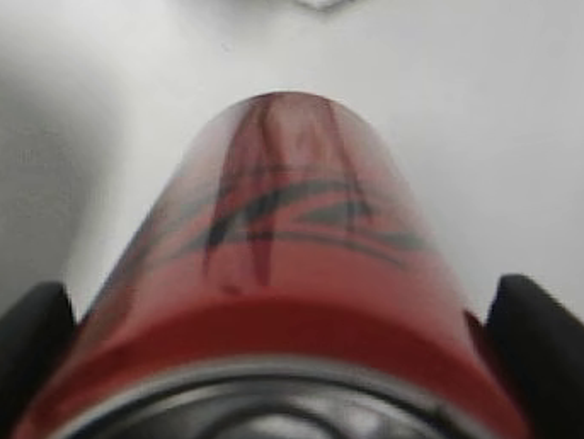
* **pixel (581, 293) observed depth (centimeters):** 35.8
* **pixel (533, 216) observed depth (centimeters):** 35.5
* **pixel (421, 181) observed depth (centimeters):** 35.5
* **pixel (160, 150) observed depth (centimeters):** 35.8
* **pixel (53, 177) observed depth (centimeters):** 36.1
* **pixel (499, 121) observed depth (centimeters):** 35.1
